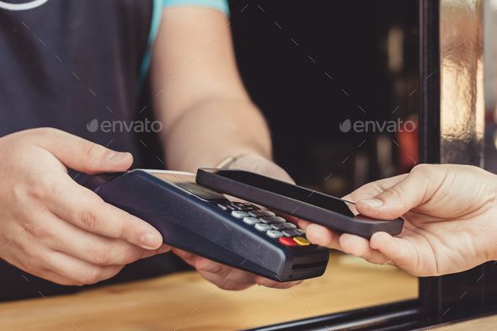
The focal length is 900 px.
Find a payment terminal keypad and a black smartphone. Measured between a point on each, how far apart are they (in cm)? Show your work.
Payment terminal keypad: at (267, 223), depth ~ 61.4 cm
Black smartphone: at (295, 200), depth ~ 58.1 cm
Difference across the image ~ 2.4 cm
Depth difference = 61.4 - 58.1 = 3.3 cm
Distance = sqrt(difference across the image**2 + depth difference**2) = sqrt(2.4**2 + 3.3**2) = 4.1 cm
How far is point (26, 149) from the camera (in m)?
0.66
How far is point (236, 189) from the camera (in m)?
0.61
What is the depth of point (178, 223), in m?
0.60
